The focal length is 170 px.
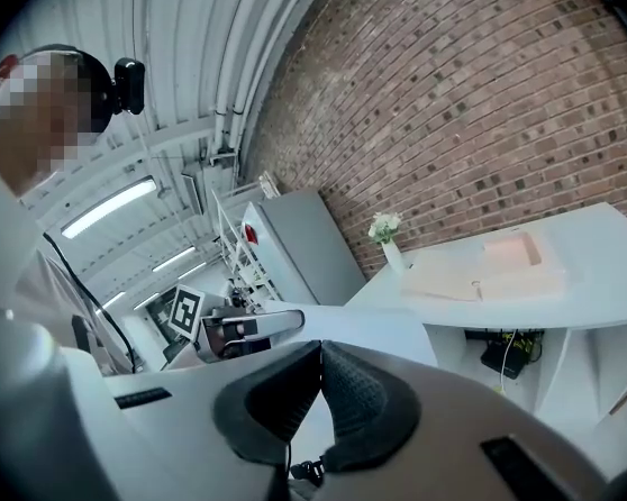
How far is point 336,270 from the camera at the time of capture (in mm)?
1284

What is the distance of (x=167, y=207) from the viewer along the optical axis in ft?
9.099

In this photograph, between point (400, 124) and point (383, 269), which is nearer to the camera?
point (400, 124)

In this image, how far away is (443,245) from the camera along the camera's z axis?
2.643ft

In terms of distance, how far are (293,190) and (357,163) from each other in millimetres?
863

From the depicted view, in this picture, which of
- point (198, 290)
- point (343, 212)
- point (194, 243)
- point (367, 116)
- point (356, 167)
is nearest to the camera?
point (198, 290)

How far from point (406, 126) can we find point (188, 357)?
3.798 ft

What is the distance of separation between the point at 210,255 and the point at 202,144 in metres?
3.297

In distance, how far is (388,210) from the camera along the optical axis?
1.036 meters

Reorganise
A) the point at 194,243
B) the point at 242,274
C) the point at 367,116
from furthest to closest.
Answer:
the point at 194,243, the point at 242,274, the point at 367,116

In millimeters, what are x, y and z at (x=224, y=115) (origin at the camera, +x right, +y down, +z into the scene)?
(-843, -1274, 1267)

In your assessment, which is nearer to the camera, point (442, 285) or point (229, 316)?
point (229, 316)

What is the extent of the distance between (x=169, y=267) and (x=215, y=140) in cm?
405.7

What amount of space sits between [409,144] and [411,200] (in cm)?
31.3

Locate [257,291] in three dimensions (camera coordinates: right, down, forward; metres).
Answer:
(-0.792, 0.575, 2.306)

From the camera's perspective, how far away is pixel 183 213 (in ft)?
10.592

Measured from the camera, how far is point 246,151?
213.6cm

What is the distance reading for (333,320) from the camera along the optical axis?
0.206 meters

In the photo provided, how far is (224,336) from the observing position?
197mm

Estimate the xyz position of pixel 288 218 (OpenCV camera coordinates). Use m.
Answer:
(-0.178, -0.226, 1.182)

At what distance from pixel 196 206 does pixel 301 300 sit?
2.889 m

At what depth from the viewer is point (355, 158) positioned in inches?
40.84

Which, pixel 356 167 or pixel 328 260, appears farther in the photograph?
pixel 328 260
